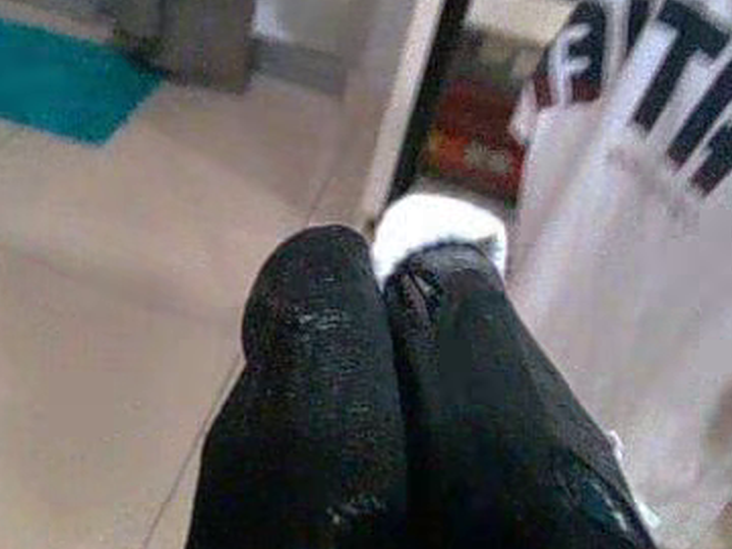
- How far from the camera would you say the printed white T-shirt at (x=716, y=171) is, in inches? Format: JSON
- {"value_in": 23.4}
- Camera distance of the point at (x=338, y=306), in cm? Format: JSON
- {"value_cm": 7.3}
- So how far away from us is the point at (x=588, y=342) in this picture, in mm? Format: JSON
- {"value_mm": 714}
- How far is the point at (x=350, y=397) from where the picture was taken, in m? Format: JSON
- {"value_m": 0.065}
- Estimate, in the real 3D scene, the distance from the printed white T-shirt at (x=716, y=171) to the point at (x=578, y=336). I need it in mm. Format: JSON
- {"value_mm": 193}
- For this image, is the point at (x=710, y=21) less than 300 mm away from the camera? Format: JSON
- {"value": false}
